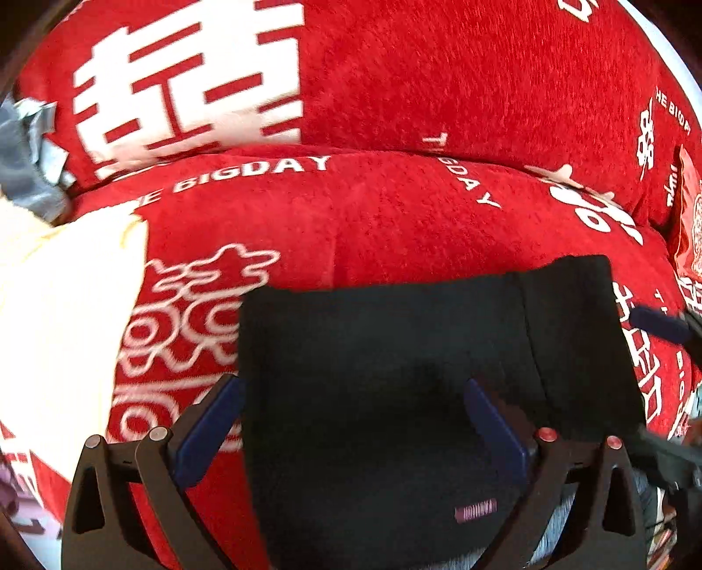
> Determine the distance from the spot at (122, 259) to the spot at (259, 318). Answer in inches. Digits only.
7.0
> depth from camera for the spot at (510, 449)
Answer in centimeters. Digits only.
6.3
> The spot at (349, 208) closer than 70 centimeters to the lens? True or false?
True.
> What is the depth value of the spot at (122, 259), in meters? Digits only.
0.188
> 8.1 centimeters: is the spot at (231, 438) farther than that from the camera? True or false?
True.
